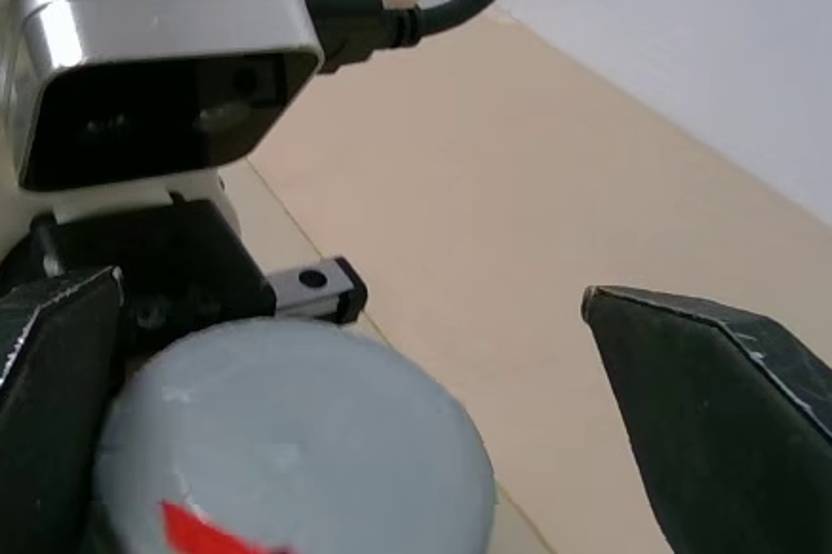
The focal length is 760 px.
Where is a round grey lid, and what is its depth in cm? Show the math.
Position in the image: (286, 440)
Endpoints: (110, 419), (487, 534)
Apparent size = √((487 − 110)² + (534 − 419)²) = 394 px
Actual size ≈ 4.6 cm
Depth = focal length × actual size ÷ apparent size = 760 × 4.6 ÷ 394 = 8.9 cm
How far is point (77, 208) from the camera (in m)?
0.13
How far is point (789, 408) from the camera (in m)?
0.07
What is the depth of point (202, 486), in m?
0.08
